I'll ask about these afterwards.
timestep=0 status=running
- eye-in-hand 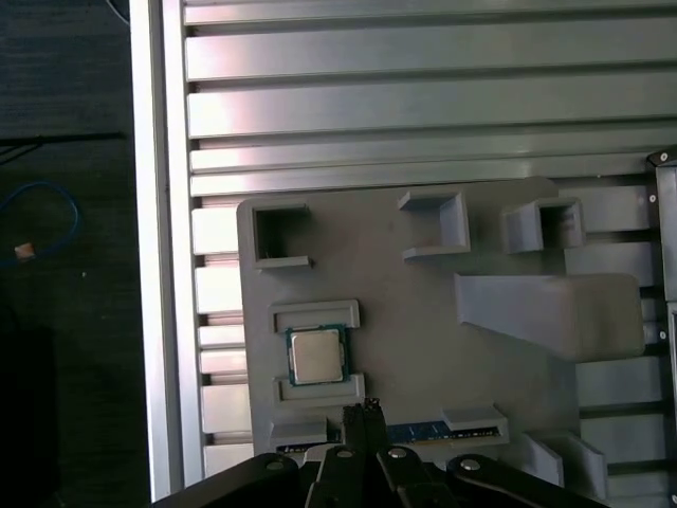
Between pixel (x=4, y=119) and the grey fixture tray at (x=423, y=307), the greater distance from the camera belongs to pixel (x=4, y=119).
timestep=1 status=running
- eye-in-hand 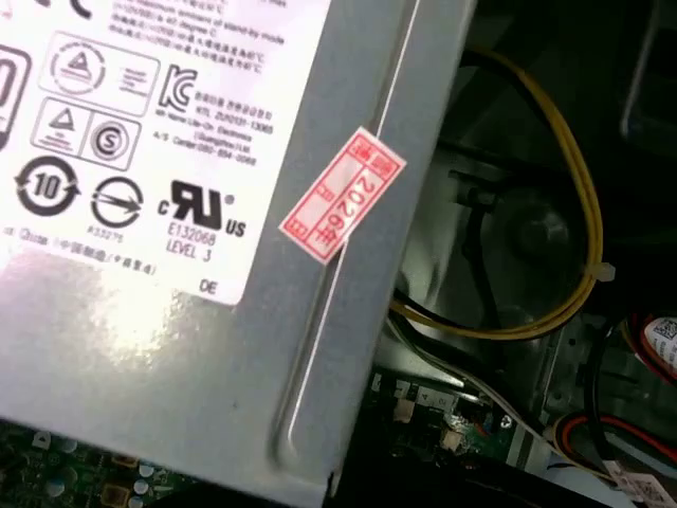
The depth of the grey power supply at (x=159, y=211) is 48 millimeters.
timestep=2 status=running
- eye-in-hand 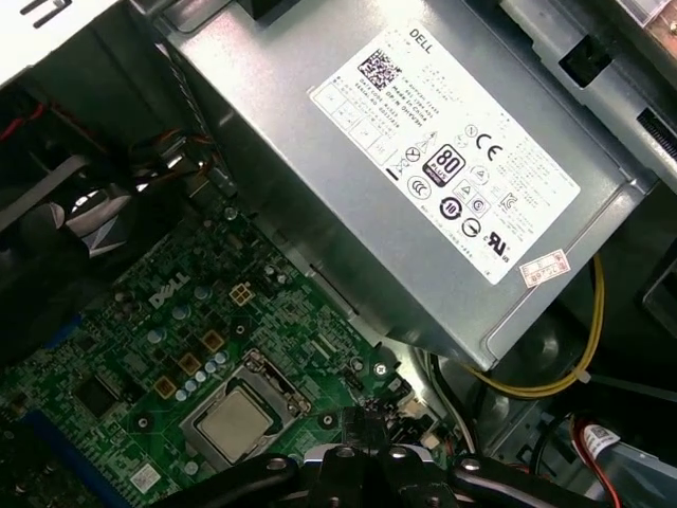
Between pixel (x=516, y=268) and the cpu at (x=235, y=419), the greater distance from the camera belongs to the cpu at (x=235, y=419).
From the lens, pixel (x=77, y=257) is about 155 millimeters away.
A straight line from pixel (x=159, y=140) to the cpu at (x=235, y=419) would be 158 millimeters long.
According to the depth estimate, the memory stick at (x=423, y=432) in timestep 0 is 260 millimeters from the camera.
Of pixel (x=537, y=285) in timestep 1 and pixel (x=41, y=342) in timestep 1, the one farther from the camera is pixel (x=537, y=285) in timestep 1.
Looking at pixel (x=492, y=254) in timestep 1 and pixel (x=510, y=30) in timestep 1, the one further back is pixel (x=492, y=254) in timestep 1.
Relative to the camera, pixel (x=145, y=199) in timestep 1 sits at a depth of 48 millimeters.
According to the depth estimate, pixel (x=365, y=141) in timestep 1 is 48 millimeters from the camera.
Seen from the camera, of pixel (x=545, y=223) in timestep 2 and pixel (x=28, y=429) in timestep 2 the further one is pixel (x=28, y=429) in timestep 2.
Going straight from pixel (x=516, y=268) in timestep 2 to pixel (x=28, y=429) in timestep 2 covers 253 millimeters.
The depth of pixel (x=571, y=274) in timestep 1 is 201 millimeters.
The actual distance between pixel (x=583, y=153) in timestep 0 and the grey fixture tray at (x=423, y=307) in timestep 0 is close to 158 millimeters.
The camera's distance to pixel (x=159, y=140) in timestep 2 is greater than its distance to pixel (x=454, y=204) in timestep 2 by 48 millimeters.
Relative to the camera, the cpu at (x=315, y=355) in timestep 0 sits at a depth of 261 millimeters.
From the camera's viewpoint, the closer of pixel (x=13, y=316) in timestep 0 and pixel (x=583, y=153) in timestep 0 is pixel (x=583, y=153) in timestep 0.
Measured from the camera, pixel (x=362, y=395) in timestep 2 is 256 millimeters away.
